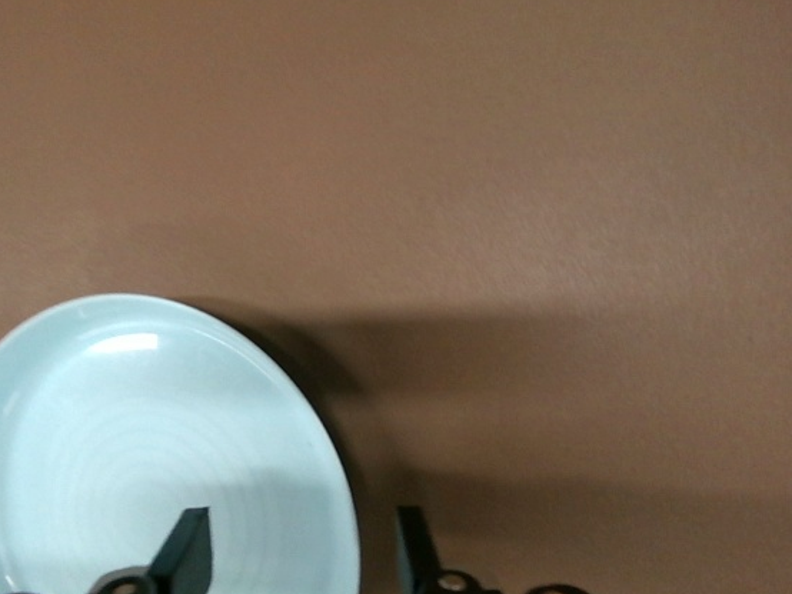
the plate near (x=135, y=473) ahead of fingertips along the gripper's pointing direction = 0.070 meters
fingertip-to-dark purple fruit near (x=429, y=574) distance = No dark purple fruit in this image
